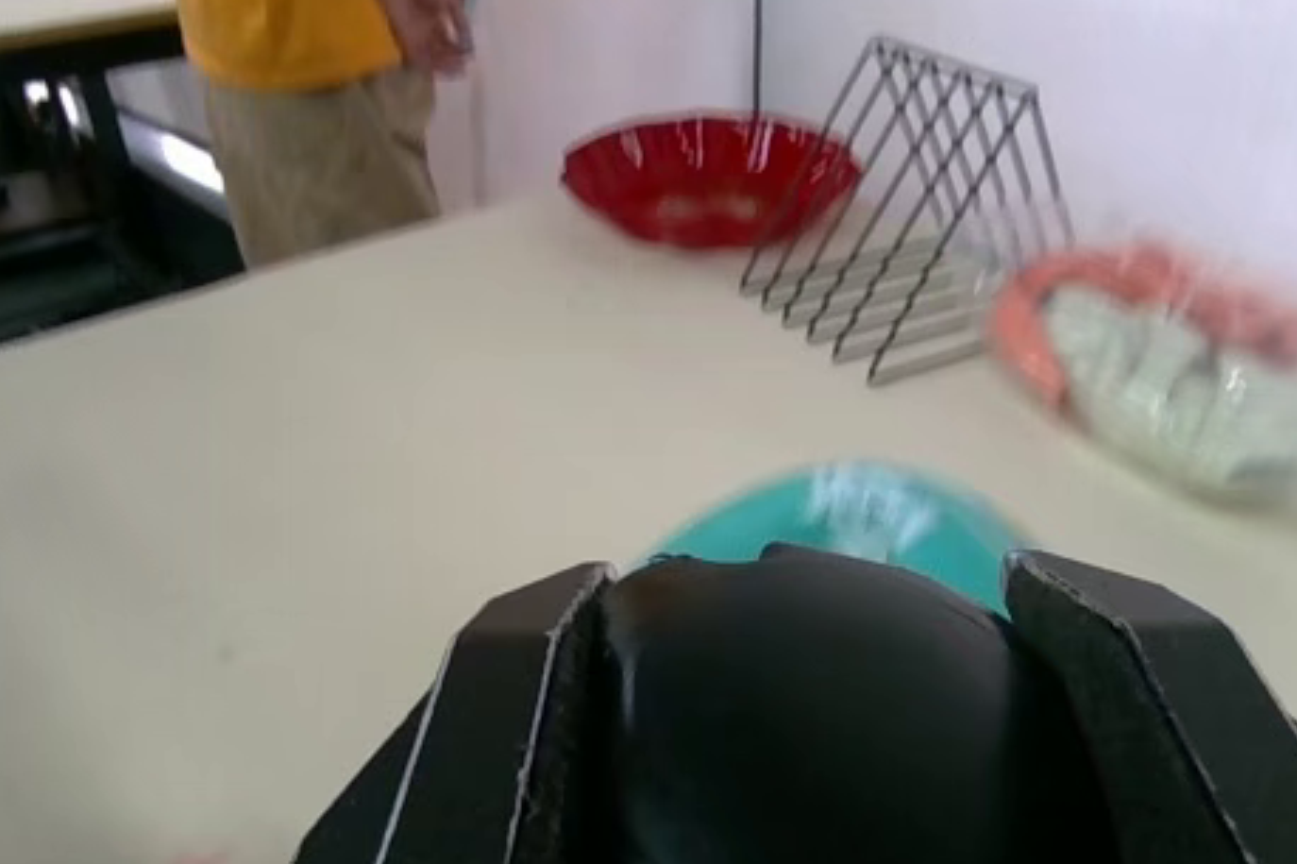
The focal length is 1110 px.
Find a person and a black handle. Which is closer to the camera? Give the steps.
Person: pixel (321, 29), depth ~ 108.3 cm
Black handle: pixel (785, 817), depth ~ 7.0 cm
Compare the depths: 7.0 < 108.3
Answer: black handle
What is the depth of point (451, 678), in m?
0.072
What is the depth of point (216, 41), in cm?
110.2
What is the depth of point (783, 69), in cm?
105.3
